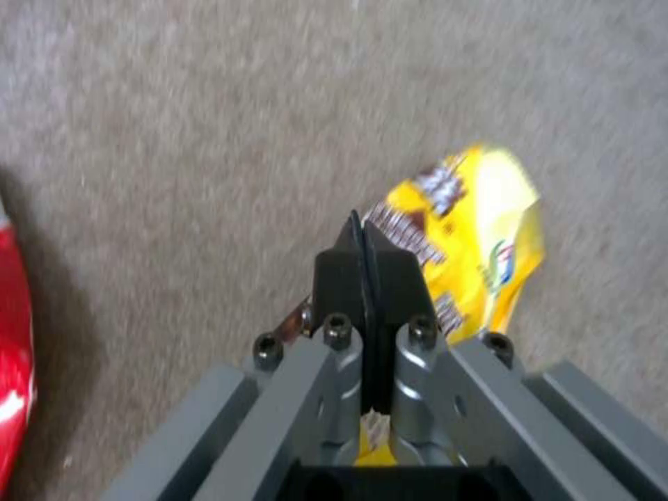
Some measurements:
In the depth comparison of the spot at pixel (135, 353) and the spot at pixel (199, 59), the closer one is the spot at pixel (135, 353).
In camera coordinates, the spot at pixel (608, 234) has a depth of 19.7 centimetres.
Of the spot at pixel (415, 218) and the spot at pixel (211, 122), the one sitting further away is the spot at pixel (211, 122).
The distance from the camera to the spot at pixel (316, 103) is 20.1 centimetres.
